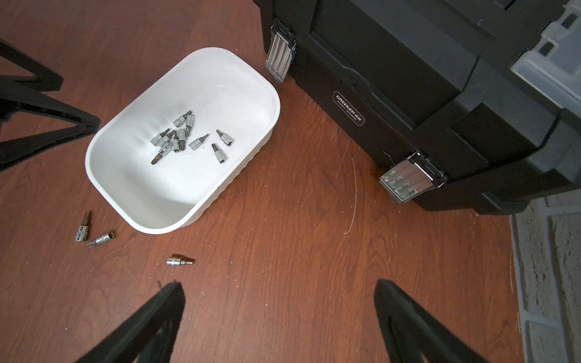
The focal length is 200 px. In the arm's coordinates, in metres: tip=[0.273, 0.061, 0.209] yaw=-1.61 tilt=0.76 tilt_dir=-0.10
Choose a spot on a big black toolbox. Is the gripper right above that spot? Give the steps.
Big black toolbox: pixel (402, 67)
Spot straight below the gripper: (273, 261)
Gap right in the picture: about 0.118 m
Gap up in the picture: about 0.176 m
Picture right, in the arm's axes = (cos(yaw), sin(yaw)) = (cos(-1.61), sin(-1.61)) = (-0.039, -0.999)
Picture up, in the arm's axes = (-sin(yaw), cos(yaw)) = (0.999, -0.039)
Move = gap right * picture right + gap up * picture up = 0.118 * (-0.039, -0.999) + 0.176 * (0.999, -0.039) = (0.171, -0.125) m
Goal = tip + move = (0.273, 0.061) + (0.171, -0.125) = (0.444, -0.064) m
Distance to move = sqrt(0.171^2 + (-0.125)^2) = 0.212 m
Lined up (within 0.02 m)? 0.212 >= 0.02, so no
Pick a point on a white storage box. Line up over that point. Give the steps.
White storage box: pixel (160, 195)
Spot straight below the gripper: (273, 261)
Gap right in the picture: about -0.168 m
Gap up in the picture: about 0.083 m
Picture right, in the arm's axes = (cos(yaw), sin(yaw)) = (cos(-1.61), sin(-1.61)) = (-0.039, -0.999)
Picture up, in the arm's axes = (-sin(yaw), cos(yaw)) = (0.999, -0.039)
Move = gap right * picture right + gap up * picture up = -0.168 * (-0.039, -0.999) + 0.083 * (0.999, -0.039) = (0.089, 0.165) m
Goal = tip + move = (0.273, 0.061) + (0.089, 0.165) = (0.362, 0.226) m
Distance to move = sqrt(0.089^2 + 0.165^2) = 0.187 m
Lined up before moving (within 0.02 m)? 0.187 >= 0.02, so no
